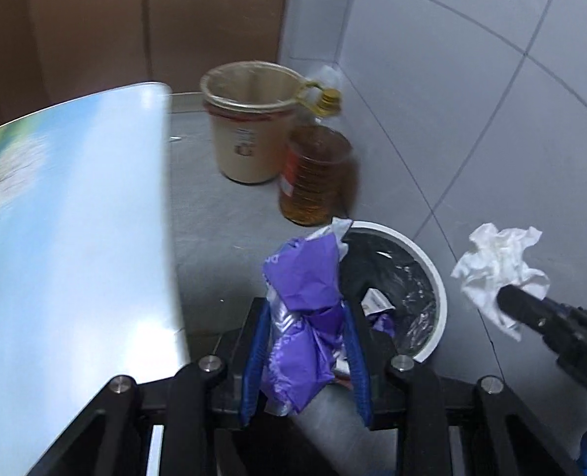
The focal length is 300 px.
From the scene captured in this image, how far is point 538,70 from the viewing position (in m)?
0.214

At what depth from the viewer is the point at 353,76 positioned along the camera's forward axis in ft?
2.281

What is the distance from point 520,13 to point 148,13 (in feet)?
3.190

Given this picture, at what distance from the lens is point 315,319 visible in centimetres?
10.7

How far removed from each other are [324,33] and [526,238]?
80.3 centimetres

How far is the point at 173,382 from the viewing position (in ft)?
0.230

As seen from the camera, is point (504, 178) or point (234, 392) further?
point (504, 178)

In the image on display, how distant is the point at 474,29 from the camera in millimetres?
288

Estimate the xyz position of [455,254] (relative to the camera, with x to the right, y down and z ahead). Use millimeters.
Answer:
(246, 27, 414)

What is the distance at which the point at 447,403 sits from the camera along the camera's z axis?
6.2 cm

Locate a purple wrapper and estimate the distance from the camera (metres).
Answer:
(304,289), 0.109 metres

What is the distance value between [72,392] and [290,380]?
0.139 metres

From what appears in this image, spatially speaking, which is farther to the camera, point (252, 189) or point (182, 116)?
point (182, 116)

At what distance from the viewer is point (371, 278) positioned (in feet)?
1.791

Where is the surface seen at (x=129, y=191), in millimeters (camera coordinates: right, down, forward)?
(-130, -35, 212)

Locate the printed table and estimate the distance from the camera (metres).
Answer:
(65, 265), 0.169 metres

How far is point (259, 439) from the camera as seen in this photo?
48.9 centimetres

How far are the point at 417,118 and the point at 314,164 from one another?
243 mm

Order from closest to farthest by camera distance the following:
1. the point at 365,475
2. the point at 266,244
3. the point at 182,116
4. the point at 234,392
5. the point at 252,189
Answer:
the point at 234,392 → the point at 365,475 → the point at 266,244 → the point at 252,189 → the point at 182,116
